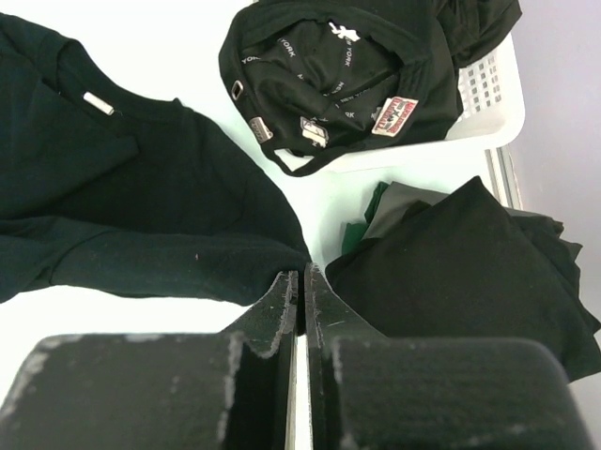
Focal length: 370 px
The small white neck label at 97,103 lies at a distance from the white slotted basket at 488,89 of about 16.9 inches.
The surface at 70,19 lies at a distance from the surface at 231,35 of about 9.6 inches.
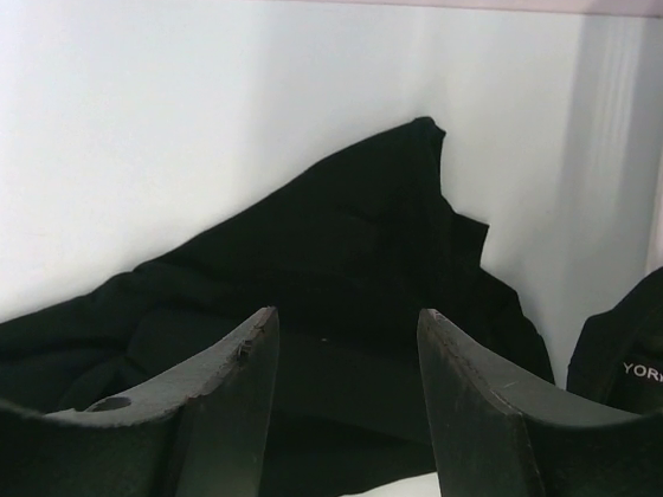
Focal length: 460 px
The shirt at 346,250 lies at a distance from the surface at 439,168 of about 3.5 inches.
The surface at 139,290 lies at a distance from the surface at 410,154 of about 8.5 inches.
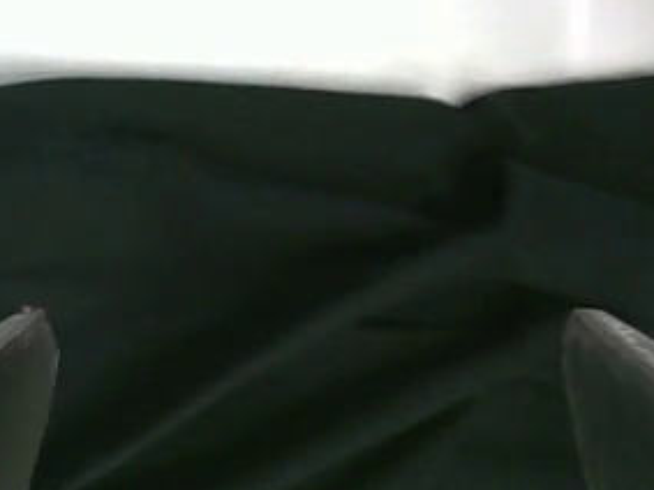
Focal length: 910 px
The surface at 269,192 lies at a distance from the surface at 491,10 of about 6.6 inches.
The shirt at 144,243 lies at a distance from the surface at 102,255 of about 0.6 inches.
